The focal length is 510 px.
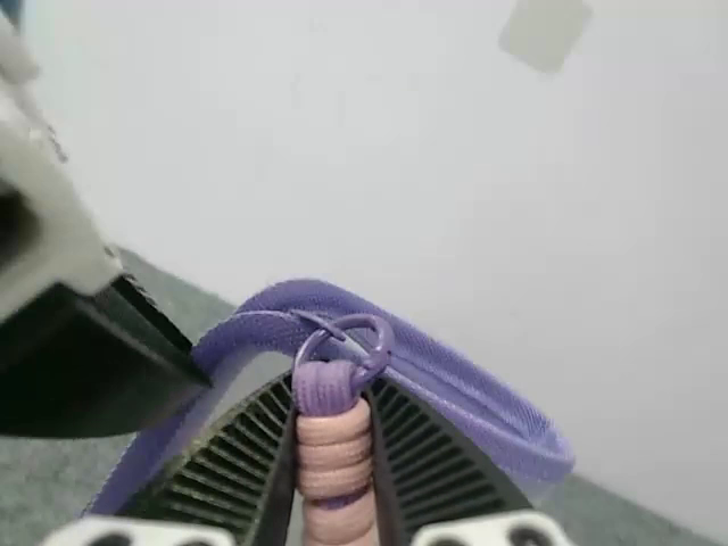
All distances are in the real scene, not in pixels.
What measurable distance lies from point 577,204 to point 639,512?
1.024ft

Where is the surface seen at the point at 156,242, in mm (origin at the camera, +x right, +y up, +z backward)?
(-239, 34, -564)

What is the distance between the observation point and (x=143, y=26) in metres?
0.488

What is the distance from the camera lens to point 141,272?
538 mm

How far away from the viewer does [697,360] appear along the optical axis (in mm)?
484

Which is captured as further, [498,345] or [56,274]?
[498,345]

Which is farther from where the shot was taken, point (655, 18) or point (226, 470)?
point (655, 18)

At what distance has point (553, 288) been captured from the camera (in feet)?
1.607

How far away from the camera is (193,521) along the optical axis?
7.4 centimetres

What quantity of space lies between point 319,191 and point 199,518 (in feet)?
1.466

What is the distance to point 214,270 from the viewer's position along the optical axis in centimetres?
55.9

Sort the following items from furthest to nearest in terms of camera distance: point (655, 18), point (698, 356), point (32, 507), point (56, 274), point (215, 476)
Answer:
point (698, 356)
point (655, 18)
point (32, 507)
point (56, 274)
point (215, 476)

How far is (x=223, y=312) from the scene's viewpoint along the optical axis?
1.746 ft

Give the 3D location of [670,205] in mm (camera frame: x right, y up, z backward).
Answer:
(255, 59, -444)

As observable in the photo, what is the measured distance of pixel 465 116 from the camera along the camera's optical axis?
454 mm

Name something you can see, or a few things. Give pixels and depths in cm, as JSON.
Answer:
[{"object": "little corded charm", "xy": [332, 438], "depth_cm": 10.3}]

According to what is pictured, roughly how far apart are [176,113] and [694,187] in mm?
479

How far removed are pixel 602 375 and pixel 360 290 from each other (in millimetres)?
255
